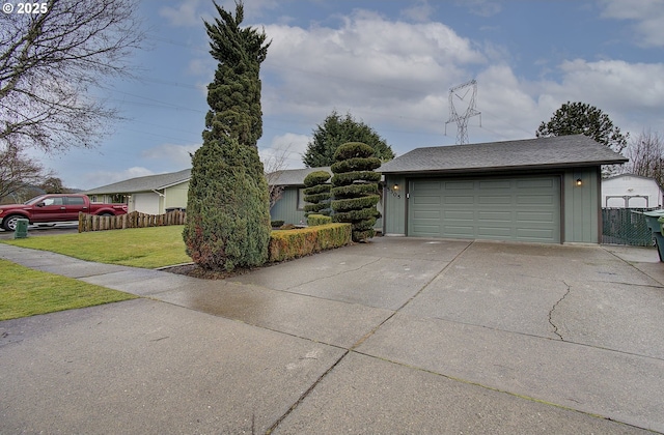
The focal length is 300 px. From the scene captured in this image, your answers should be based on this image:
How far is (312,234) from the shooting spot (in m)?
7.71

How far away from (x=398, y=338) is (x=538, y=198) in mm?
8985

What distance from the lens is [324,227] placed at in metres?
8.47

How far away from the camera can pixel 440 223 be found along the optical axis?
10875mm

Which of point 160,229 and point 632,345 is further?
point 160,229

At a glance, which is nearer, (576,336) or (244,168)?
(576,336)

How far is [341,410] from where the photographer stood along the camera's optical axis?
185 centimetres

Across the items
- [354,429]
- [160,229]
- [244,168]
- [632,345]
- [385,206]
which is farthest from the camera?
[160,229]

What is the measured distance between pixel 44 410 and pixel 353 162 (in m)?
8.56

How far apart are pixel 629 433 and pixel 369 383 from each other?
56.3 inches

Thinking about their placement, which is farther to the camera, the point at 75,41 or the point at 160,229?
the point at 160,229

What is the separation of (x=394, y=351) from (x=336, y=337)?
22.9 inches

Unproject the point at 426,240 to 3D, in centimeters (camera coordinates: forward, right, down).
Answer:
(1019, 318, 78)

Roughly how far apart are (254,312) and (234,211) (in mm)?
2426

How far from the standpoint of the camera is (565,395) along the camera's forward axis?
1986 millimetres

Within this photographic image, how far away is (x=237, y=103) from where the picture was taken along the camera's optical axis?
585 cm

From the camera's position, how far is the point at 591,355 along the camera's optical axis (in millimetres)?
2525

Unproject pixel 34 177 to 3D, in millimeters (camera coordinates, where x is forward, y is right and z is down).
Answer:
(19859, -19411, -2608)

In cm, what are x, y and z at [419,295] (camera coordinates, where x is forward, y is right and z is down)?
(421, 121, 108)

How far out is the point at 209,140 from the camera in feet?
18.9

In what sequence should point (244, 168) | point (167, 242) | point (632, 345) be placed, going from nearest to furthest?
point (632, 345) < point (244, 168) < point (167, 242)

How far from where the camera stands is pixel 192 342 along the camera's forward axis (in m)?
2.83

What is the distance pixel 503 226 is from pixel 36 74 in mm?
12656
